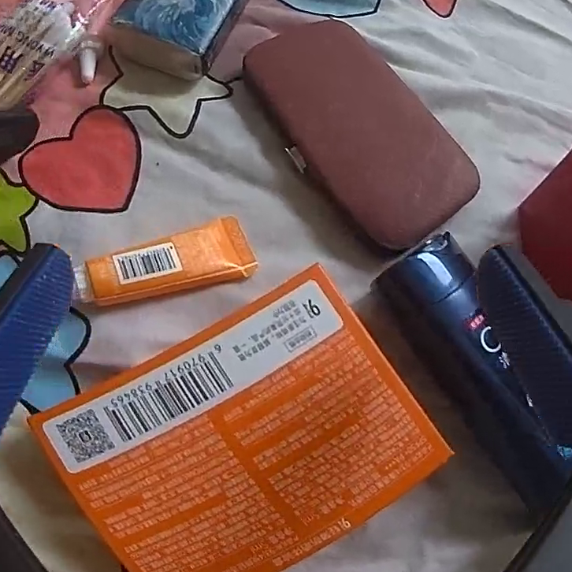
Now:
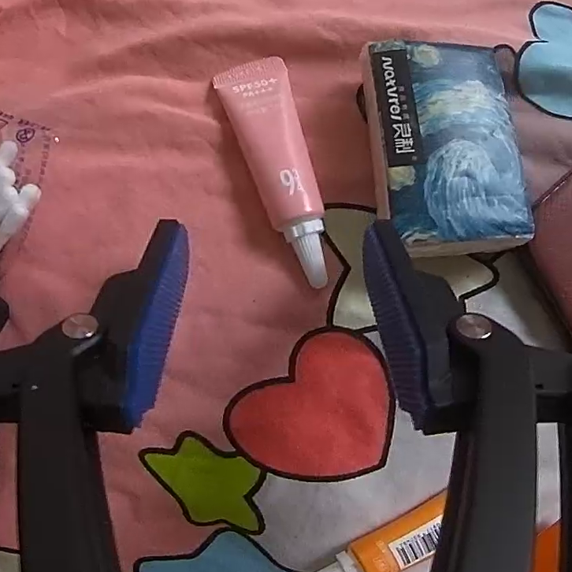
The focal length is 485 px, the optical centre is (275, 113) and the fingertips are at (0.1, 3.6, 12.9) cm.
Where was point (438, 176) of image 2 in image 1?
[153, 0]
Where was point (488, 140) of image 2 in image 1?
out of view
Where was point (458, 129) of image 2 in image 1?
out of view
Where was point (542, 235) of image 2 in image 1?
[253, 64]
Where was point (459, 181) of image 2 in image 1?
[165, 6]
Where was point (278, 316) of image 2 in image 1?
[68, 98]
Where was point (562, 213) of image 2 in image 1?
[277, 50]
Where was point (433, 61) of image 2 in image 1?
out of view
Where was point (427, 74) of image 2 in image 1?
out of view
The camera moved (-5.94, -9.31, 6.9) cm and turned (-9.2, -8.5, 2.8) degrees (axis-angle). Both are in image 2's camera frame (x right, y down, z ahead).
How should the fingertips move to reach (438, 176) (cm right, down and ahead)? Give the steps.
Same point in image 1: (153, 0)
Lens distortion: small
Without the rotation = (153, 0) rotated by (9.2, 8.5, -2.8) degrees = (216, -77)
Parallax in y = -77 - 176 = -253 px
Pixels from centre = -77 - 113 = -190 px
Depth = (focal length × move down - pixels from centre × move ahead) / parallax = (485 × (-9.31) - (-190) × 6.9) / (-253) = (-4515.35 - (-1311)) / (-253) = -3204.35 / (-253) = 12.7 cm
Right of the camera ≈ 4.5 cm
Down from the camera ≈ 1.7 cm
From the fingertips = (right, down, depth) - fingertips = (4.5, 1.7, 12.7) - (0.1, 3.6, 12.9) = (4.4, -1.9, -0.2) cm
Between the fingers? no
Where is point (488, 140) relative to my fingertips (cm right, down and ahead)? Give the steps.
Same point in image 1: out of view, so can't triangulate
Estimated depth ≈ 13.1 cm
Right of the camera ≈ 6.2 cm
Down from the camera ≈ 0.8 cm
From the fingertips = (right, down, depth) - fingertips = (6.2, 0.8, 13.1) - (0.1, 3.6, 12.9) = (6.1, -2.8, 0.2) cm
Between the fingers? no
